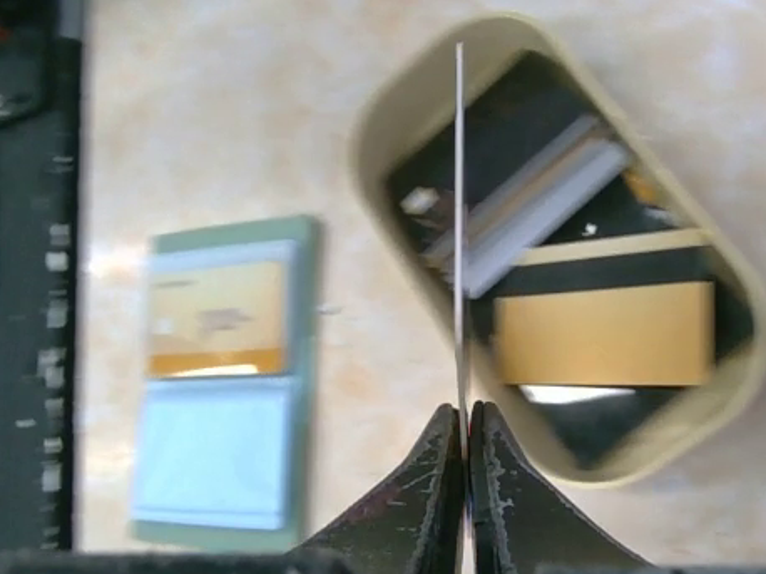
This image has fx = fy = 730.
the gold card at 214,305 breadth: 5.3 cm
